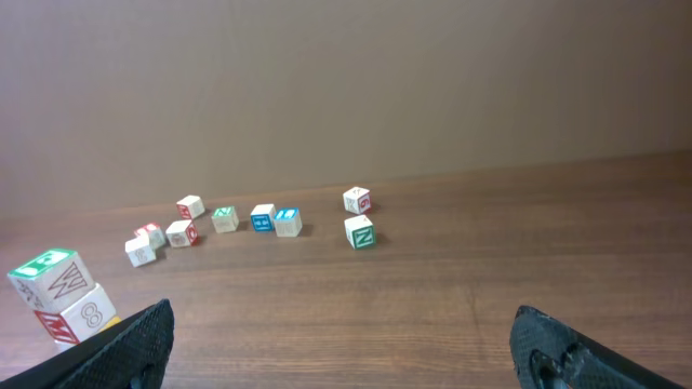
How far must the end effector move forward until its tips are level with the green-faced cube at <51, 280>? 10.7 cm.
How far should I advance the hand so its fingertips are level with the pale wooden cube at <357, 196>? 40.5 cm.
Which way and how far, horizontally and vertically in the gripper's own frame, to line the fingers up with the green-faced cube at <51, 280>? Left by 18.9 cm / down by 7.3 cm.
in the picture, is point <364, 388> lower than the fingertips Yes.
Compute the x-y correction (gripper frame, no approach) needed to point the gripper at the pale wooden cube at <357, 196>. Right by 1.9 cm / down by 15.0 cm.
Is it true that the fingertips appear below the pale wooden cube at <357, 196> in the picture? Yes.
